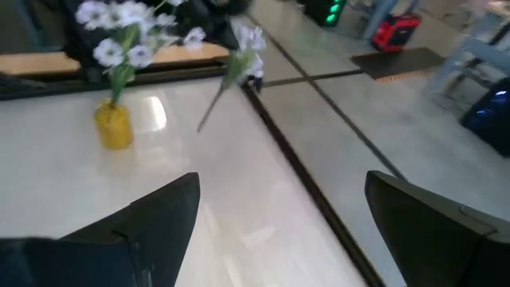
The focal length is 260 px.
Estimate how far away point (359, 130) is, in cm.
200.3
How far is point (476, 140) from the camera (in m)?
2.17
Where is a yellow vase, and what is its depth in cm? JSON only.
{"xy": [112, 115], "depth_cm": 48.7}
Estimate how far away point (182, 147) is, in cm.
56.7
